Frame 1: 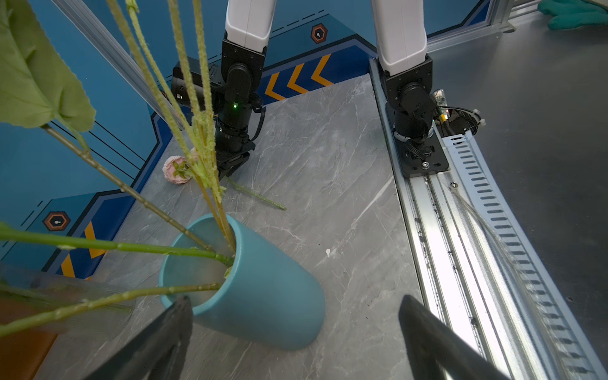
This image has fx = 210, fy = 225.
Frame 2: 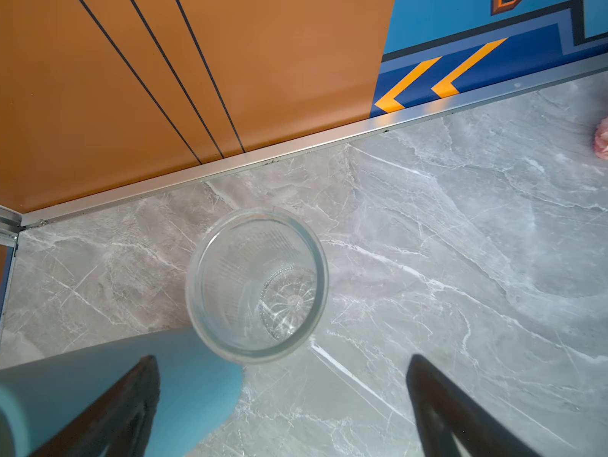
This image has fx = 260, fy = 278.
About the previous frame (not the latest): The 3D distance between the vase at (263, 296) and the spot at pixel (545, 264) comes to 33.3 centimeters.
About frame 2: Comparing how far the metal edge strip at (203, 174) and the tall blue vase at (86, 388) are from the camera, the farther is the metal edge strip.
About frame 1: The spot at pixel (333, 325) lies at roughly 29.3 centimeters from the camera.
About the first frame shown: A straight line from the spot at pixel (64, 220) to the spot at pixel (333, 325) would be 66.4 centimeters long.
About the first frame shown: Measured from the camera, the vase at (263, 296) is 16.8 centimeters away.
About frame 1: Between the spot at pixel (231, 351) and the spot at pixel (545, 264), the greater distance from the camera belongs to the spot at pixel (231, 351).
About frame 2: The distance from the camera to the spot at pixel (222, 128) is 35.0 centimeters.
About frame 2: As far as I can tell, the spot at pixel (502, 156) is 34.7 centimeters from the camera.
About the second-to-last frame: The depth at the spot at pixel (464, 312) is 25.7 centimeters.
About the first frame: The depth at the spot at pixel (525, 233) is 27.5 centimeters.
